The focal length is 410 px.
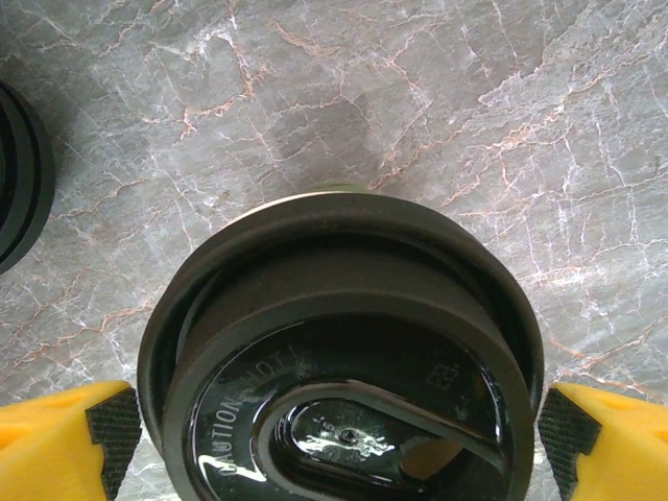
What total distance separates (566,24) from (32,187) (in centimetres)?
22.2

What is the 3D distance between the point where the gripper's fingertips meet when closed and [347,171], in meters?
0.12

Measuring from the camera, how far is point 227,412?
0.246 ft

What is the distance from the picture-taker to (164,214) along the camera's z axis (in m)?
0.19

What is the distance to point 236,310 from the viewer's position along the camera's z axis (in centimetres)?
6.8

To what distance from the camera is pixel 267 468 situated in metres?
0.08

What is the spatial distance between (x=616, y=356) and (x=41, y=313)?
0.30m

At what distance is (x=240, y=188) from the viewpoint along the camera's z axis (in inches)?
7.41

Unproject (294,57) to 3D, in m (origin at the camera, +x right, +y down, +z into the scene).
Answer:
(-0.018, -0.080, 0.172)

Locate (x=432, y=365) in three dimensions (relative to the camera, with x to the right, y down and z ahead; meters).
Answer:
(0.017, 0.021, 0.073)

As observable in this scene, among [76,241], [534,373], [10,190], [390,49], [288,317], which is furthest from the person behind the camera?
[76,241]

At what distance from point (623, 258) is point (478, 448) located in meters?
0.17

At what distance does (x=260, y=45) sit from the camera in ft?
0.56

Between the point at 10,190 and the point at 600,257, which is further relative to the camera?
the point at 600,257

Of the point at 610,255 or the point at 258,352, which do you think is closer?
the point at 258,352

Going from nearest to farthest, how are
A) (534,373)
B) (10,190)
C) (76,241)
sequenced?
(534,373), (10,190), (76,241)

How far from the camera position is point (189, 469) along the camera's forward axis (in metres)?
0.08

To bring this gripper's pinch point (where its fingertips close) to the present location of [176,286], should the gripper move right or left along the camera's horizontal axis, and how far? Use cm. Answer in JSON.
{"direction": "left", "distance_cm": 3.1}

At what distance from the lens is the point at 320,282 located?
0.07 meters

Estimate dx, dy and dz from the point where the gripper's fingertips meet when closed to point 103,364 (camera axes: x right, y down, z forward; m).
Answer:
(-0.125, 0.028, 0.122)

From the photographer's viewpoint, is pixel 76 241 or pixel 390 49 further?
pixel 76 241

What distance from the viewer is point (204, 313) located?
77 millimetres

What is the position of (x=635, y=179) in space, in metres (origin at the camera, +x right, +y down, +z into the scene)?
(0.139, -0.032, 0.189)

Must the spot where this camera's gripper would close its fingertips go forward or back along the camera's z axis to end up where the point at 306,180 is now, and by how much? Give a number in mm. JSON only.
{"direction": "forward", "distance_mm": 94}

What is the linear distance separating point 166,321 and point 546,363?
20.6 cm

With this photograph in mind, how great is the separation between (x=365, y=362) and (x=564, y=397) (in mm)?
45

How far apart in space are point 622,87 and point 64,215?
260 mm
